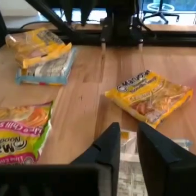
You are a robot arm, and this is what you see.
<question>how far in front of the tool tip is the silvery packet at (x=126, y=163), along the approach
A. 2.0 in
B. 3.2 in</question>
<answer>B.</answer>
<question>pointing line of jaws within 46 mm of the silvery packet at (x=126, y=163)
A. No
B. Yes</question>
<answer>A.</answer>
